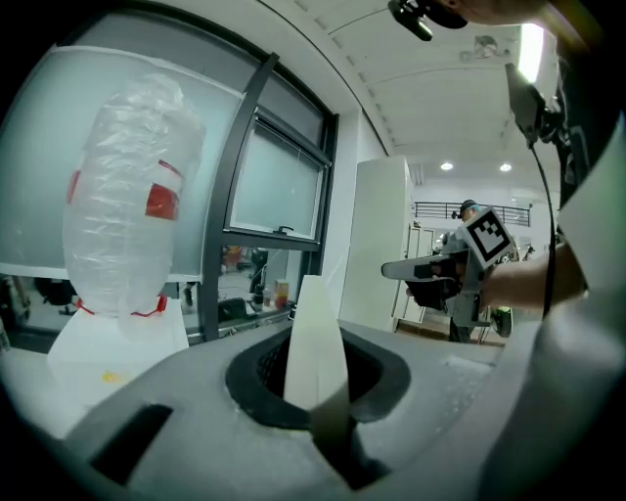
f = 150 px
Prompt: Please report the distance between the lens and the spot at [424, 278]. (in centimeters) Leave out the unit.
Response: 17.8

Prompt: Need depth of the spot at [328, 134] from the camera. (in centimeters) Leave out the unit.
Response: 141.6

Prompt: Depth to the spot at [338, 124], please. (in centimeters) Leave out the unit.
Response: 136.7

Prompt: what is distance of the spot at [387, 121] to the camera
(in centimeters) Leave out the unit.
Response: 160.2

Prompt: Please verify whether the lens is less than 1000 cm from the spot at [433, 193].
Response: yep

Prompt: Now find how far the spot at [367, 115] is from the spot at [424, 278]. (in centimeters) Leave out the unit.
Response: 212.9

